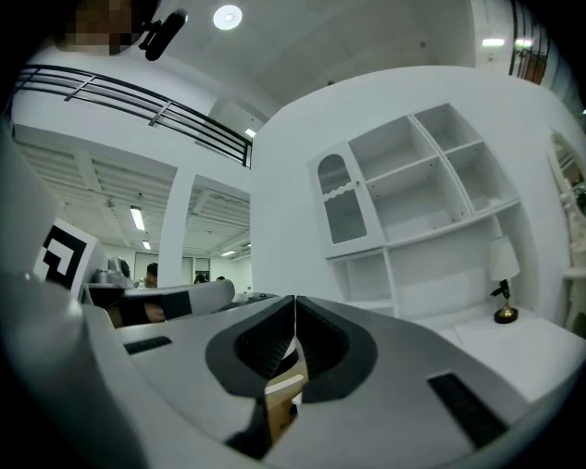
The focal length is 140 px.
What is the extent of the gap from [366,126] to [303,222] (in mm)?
956

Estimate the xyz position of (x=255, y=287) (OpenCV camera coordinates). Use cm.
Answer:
(-43.6, 60.8, 153.1)

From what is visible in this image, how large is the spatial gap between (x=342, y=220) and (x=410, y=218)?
0.40 meters

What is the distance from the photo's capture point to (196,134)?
5.689 feet

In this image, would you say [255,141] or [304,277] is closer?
[304,277]

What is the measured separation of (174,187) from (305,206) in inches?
53.52

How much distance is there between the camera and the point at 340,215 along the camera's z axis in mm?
679

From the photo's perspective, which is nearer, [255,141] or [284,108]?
[284,108]

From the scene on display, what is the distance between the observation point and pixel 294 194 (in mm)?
1292

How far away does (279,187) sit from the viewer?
58.65 inches

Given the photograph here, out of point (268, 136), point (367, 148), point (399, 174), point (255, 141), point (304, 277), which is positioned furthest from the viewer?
point (255, 141)

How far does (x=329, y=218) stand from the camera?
0.71 meters

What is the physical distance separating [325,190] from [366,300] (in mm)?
687

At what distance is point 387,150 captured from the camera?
728mm

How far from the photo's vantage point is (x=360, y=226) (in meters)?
0.60

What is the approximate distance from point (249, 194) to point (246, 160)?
0.85m

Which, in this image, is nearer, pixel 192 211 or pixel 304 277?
pixel 304 277

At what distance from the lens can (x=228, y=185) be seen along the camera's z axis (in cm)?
171.6

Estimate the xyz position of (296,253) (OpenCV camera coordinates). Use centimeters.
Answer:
(3.1, 15.6, 117.2)

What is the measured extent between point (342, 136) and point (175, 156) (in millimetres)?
1776

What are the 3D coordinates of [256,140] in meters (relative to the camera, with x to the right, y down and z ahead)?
(-0.680, -1.763, 2.272)

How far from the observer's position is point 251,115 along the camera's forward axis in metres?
2.96

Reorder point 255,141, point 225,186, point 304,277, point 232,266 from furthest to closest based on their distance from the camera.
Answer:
point 232,266 → point 255,141 → point 225,186 → point 304,277
